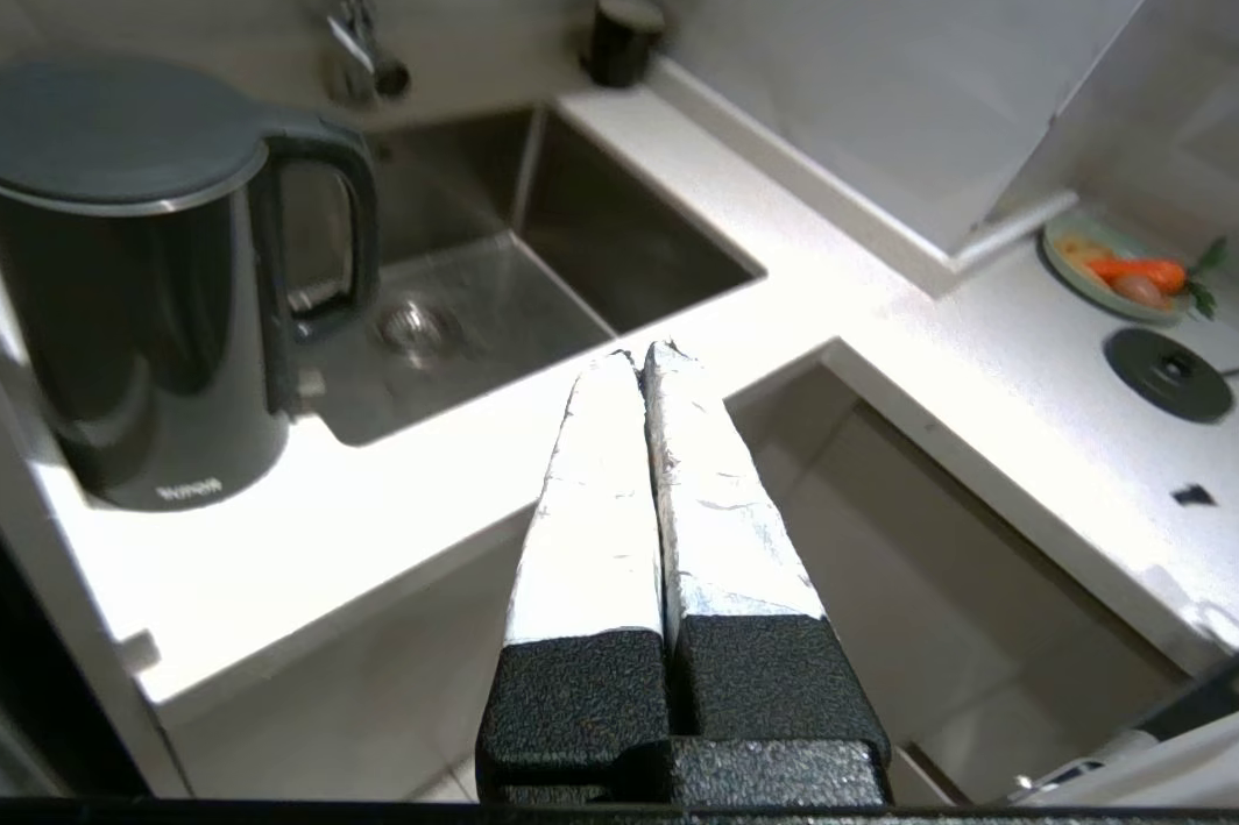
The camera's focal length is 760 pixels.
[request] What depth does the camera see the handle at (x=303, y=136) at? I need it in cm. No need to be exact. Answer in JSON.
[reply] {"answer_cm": 39}
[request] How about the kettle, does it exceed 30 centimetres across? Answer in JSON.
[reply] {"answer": false}
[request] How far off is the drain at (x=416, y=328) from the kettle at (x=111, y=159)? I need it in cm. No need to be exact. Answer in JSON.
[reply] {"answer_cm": 64}
